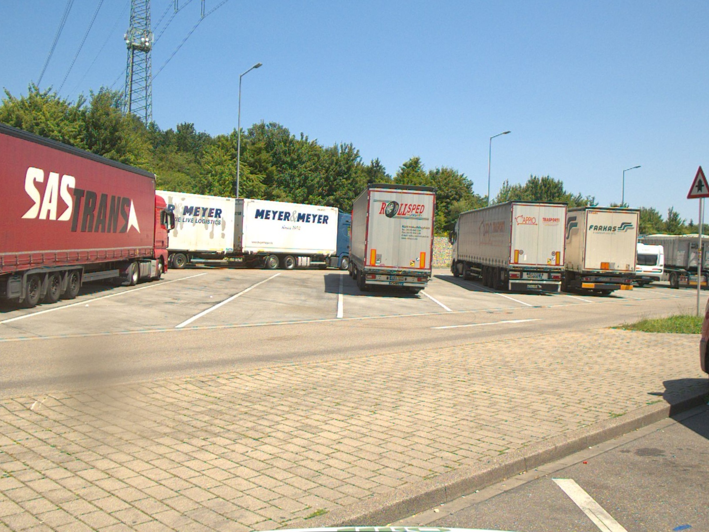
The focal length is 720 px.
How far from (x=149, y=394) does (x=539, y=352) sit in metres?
6.32

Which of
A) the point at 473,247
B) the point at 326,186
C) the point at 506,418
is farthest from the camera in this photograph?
the point at 326,186

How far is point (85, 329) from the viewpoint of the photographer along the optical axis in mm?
14647

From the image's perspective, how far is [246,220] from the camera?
42857 mm

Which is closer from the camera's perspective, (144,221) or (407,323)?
(407,323)

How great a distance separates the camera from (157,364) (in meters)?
9.92

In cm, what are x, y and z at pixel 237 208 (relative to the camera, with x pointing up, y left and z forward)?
(328, 704, 4297)

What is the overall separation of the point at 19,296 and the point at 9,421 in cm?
1186

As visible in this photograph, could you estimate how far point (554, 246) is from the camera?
32068 millimetres

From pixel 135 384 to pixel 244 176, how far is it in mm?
47018

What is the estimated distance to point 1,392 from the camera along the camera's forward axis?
7686 mm

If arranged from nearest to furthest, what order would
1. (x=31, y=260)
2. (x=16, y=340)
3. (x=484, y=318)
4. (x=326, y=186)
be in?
1. (x=16, y=340)
2. (x=31, y=260)
3. (x=484, y=318)
4. (x=326, y=186)

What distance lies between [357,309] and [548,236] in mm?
13896

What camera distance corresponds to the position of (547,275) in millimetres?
32341

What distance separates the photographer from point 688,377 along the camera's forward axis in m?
9.15

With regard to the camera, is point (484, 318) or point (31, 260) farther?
point (484, 318)

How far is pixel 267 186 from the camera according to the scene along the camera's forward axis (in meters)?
55.0

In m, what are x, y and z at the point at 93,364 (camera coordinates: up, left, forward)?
(-1.28, 3.55, 9.76)

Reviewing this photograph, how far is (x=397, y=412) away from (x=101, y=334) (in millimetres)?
9160

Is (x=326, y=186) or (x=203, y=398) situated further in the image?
(x=326, y=186)

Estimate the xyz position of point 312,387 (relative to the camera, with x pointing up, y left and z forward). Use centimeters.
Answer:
(-124, 46, 769)

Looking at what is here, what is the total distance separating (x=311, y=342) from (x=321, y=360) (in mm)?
3555

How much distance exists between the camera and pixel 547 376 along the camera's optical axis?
29.2 ft
